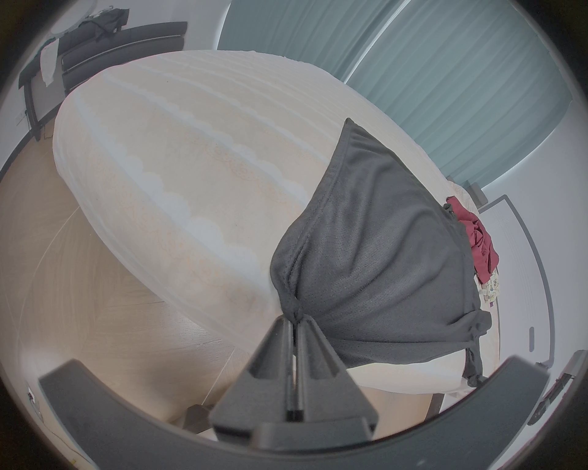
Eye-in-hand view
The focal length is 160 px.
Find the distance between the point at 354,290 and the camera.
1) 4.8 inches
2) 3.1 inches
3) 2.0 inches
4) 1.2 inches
1
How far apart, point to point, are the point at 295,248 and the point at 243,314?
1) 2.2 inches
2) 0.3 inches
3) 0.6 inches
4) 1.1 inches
1
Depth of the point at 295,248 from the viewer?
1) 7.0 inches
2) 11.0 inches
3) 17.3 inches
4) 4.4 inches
4
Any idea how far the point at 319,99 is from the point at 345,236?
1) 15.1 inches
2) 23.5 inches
1
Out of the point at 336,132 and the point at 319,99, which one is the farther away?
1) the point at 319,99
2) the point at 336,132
1
